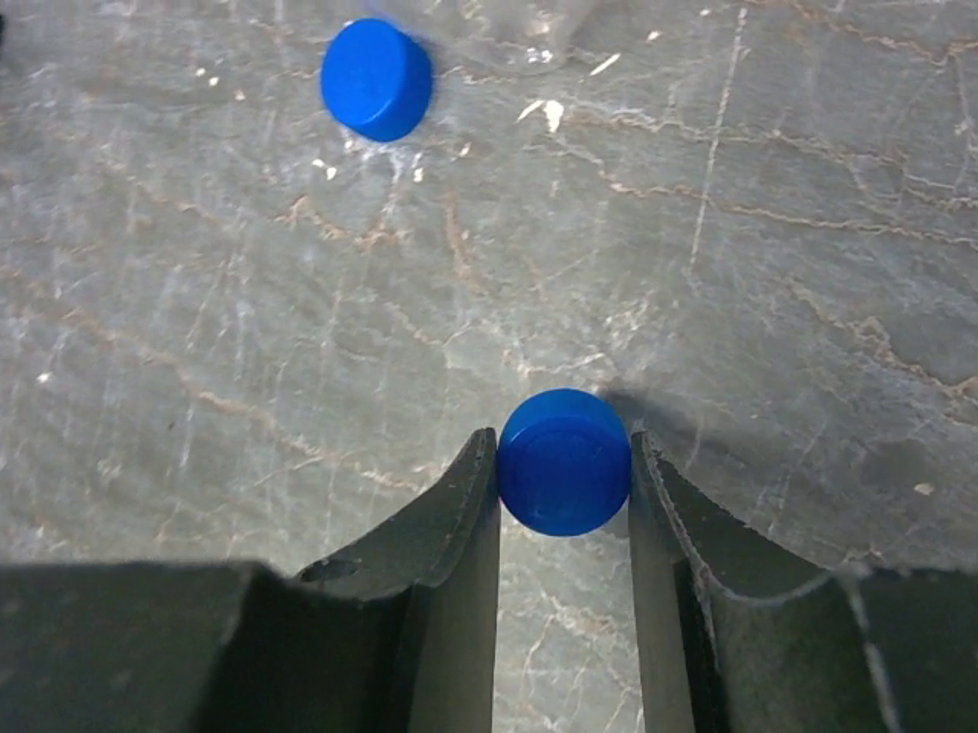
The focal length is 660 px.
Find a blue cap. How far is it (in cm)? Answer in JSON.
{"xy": [378, 77], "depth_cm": 17.3}
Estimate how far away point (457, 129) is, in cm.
17.8
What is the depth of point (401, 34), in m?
0.172
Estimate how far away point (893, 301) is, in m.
0.138
